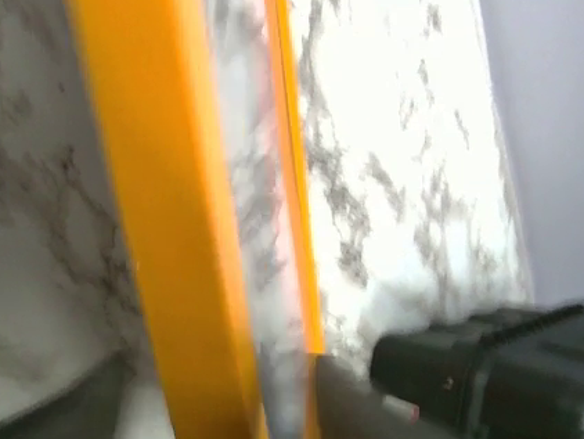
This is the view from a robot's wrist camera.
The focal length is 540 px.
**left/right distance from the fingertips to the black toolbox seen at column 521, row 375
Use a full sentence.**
Measured left/right from the fingertips, the black toolbox seen at column 521, row 375 sits 252 millimetres to the right.

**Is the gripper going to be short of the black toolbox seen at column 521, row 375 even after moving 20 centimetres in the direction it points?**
no

